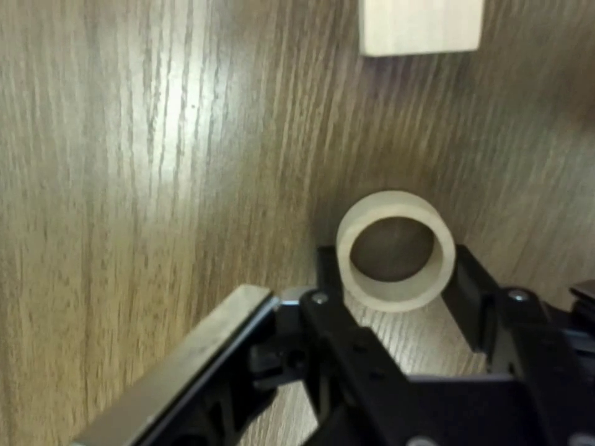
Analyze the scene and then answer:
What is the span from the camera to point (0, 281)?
188mm

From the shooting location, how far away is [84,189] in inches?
6.69

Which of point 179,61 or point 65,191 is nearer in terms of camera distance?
point 179,61

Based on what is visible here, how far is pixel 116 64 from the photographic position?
152mm

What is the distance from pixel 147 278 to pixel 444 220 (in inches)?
4.57

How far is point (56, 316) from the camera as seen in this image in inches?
7.60

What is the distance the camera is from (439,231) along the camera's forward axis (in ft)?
0.489

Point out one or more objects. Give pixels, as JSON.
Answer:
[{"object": "light-wood ring", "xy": [393, 204]}]

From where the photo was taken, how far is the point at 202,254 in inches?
6.92

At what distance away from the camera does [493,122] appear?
0.147 metres

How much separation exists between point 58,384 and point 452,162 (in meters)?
0.192

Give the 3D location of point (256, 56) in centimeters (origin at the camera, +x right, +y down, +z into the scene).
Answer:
(-1.3, -5.4, 14.7)

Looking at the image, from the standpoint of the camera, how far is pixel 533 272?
0.544 ft

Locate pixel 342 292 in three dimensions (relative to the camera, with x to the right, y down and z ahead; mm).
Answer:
(13, 20, 132)

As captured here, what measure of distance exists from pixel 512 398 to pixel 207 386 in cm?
5.9

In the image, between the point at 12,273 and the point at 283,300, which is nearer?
the point at 283,300

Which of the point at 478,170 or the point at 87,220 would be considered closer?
the point at 478,170

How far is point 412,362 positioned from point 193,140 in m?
0.123
